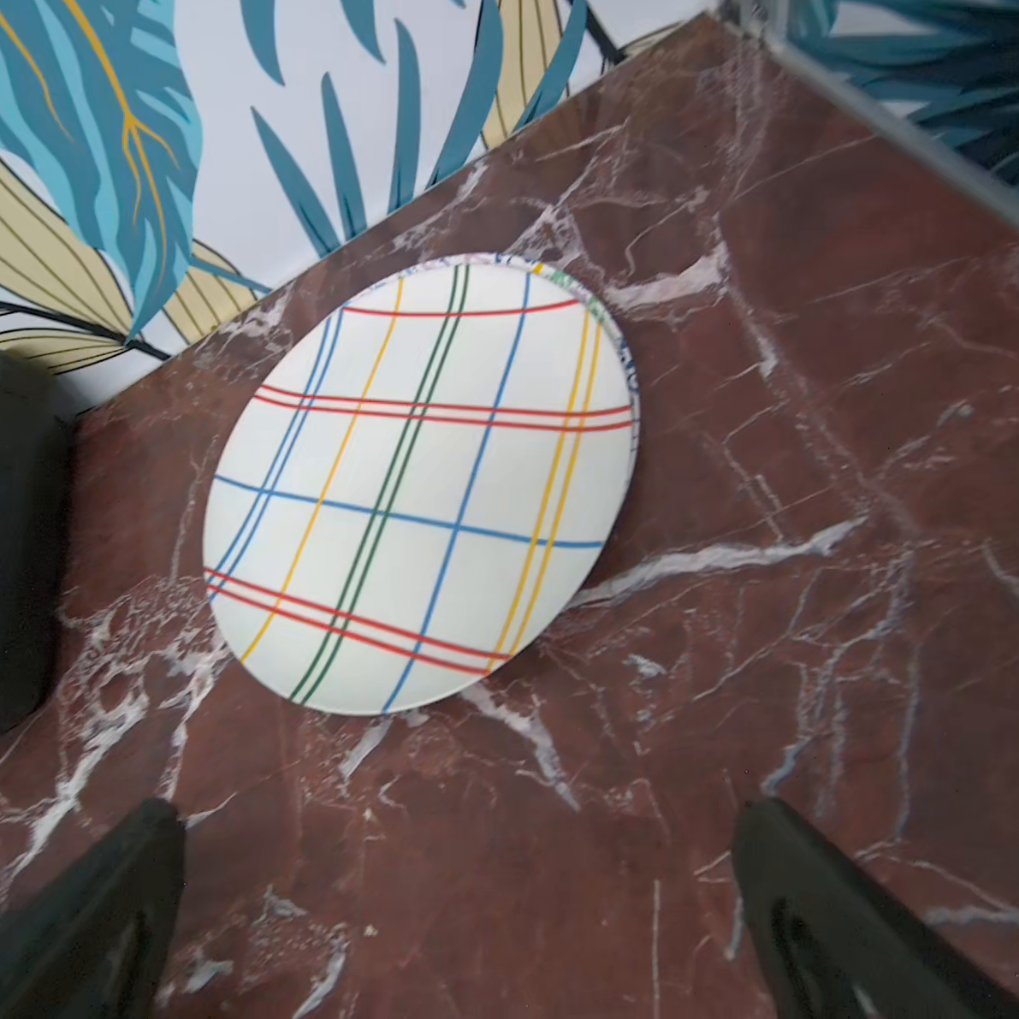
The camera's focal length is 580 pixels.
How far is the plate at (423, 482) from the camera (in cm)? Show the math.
True size ≈ 26.1 cm
Edge pixels: (276, 693), (565, 274)
Size in the image = sqrt((565 - 276)^2 + (693 - 274)^2) = 509 px
Distance from the camera = focal length * true size / size in the image = 580 * 26.1 / 509 = 29.7 cm
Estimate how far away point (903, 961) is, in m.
0.06
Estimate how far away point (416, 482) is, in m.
0.32
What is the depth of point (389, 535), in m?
0.31
